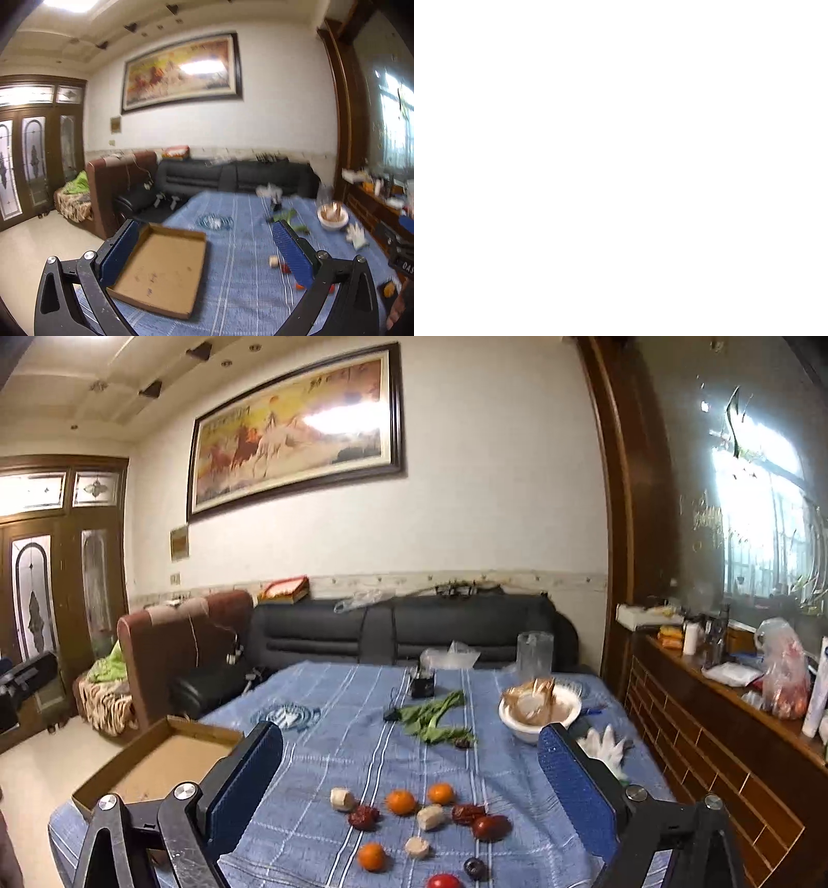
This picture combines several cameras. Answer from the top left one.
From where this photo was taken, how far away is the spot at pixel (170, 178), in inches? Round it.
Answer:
The spot at pixel (170, 178) sits about 71 in away.
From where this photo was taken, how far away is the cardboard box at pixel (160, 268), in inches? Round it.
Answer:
The cardboard box at pixel (160, 268) sits about 14 in away.
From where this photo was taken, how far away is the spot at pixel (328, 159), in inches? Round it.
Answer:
The spot at pixel (328, 159) sits about 56 in away.
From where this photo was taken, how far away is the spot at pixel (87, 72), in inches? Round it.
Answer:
The spot at pixel (87, 72) sits about 93 in away.
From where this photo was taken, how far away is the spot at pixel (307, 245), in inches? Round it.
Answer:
The spot at pixel (307, 245) sits about 3 in away.
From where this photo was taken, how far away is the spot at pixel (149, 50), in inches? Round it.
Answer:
The spot at pixel (149, 50) sits about 74 in away.
